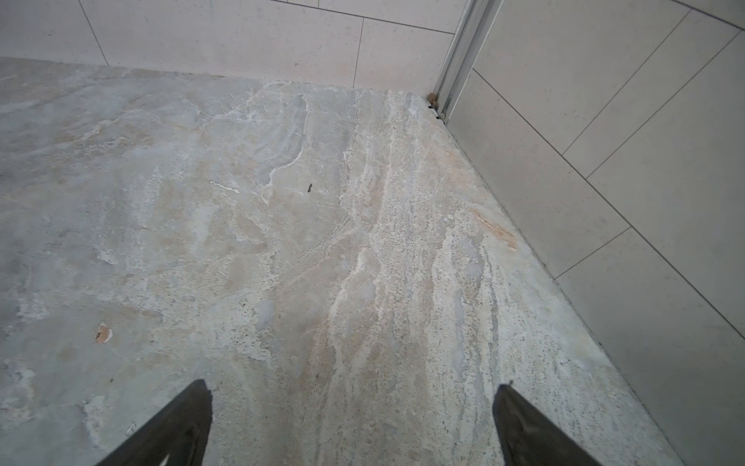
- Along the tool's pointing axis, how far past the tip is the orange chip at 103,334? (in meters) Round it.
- 0.05 meters
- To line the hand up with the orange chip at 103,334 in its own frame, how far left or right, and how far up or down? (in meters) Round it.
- Left by 0.15 meters and down by 0.02 meters
